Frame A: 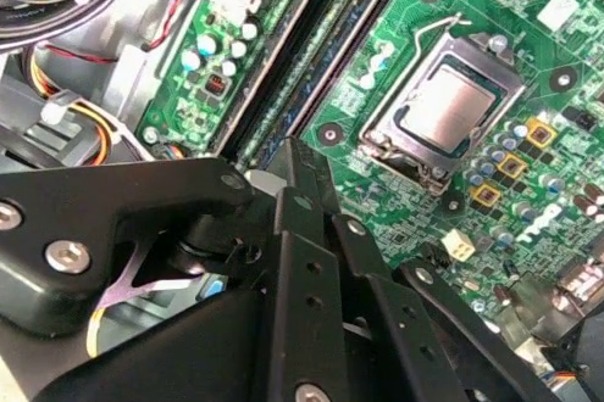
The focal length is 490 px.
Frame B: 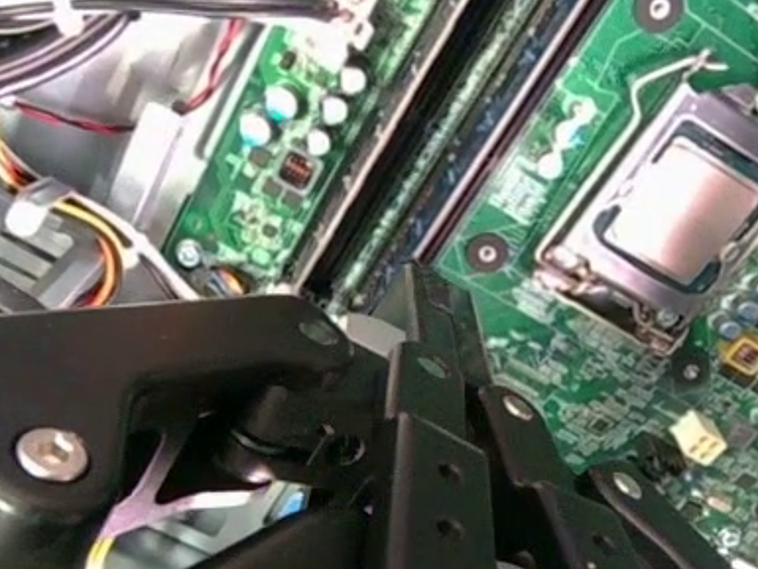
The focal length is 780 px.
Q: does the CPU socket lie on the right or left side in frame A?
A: Right.
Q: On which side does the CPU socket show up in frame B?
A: Right.
